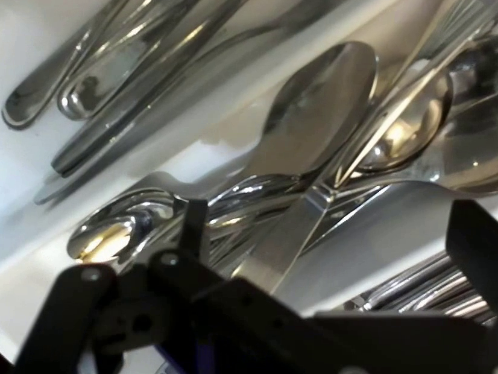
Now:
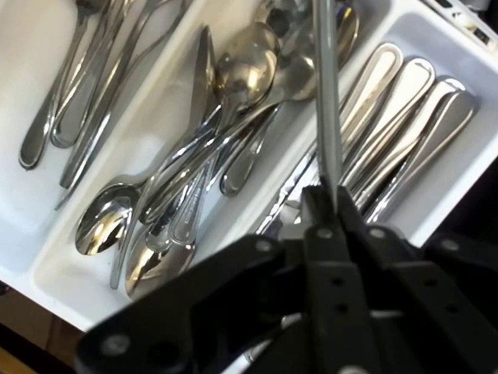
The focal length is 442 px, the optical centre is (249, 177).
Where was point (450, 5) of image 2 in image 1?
out of view
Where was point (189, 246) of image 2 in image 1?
hidden
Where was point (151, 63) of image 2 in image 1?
[246, 50]
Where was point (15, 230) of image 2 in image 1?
out of view
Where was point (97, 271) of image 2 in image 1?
hidden
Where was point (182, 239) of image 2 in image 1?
hidden
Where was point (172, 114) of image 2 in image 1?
[245, 129]
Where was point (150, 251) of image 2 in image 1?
hidden
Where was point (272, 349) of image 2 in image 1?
on the gripper
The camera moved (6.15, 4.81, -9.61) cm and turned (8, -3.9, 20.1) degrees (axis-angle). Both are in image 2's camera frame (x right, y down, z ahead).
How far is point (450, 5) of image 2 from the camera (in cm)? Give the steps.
Same point in image 1: out of view, so can't triangulate
Depth ≈ 25.8 cm
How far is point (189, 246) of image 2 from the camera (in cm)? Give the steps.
Same point in image 1: hidden, so can't triangulate
Depth ≈ 31.2 cm
